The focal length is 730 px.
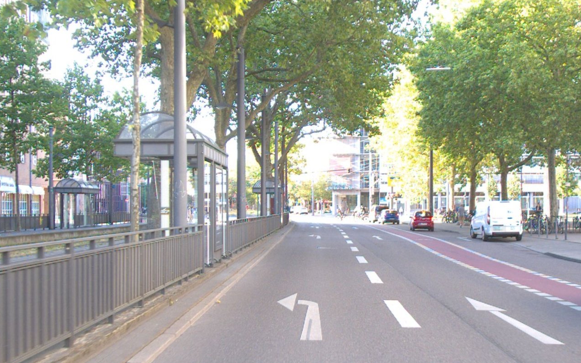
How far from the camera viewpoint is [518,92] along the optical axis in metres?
42.7

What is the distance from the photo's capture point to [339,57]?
32.7 m

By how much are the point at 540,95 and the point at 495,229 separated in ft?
49.7

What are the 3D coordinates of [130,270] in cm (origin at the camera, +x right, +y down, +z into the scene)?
(-195, 103, 904)

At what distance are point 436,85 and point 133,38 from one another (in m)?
37.6

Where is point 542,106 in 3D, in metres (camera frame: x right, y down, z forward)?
(13.80, -3.93, 39.72)

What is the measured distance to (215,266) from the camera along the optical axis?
16.4 metres

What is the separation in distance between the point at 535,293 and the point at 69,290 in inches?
399

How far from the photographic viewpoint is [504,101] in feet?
164

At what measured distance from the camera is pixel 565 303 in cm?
1268

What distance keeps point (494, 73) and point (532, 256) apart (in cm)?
1629

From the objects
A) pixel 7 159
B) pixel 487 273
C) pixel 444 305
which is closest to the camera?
pixel 444 305

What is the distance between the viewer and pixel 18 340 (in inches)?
222

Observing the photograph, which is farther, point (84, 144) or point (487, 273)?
point (84, 144)

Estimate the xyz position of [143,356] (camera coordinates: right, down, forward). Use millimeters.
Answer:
(-1500, 1701, 7508)

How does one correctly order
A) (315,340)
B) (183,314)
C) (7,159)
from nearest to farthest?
(315,340), (183,314), (7,159)

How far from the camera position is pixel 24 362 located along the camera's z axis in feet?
18.7

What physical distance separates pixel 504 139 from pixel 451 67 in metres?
5.45

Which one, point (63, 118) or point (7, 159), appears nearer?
point (7, 159)

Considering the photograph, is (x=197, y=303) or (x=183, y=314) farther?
(x=197, y=303)

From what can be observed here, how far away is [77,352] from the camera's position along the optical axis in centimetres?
690

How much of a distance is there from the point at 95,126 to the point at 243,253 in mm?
34761

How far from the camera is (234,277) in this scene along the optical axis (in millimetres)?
16092
